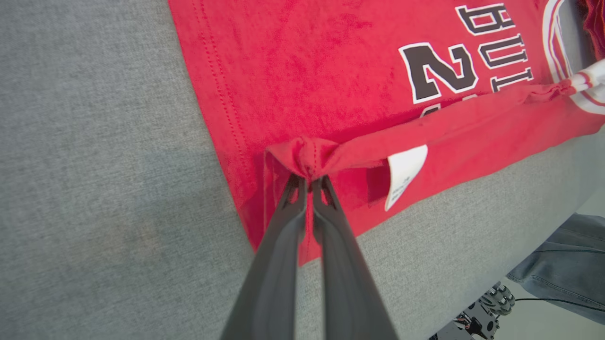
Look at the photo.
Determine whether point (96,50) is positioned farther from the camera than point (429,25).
No
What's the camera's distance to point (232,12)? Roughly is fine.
Depth: 13 centimeters.
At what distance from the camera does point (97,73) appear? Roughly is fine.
About 11 centimeters.
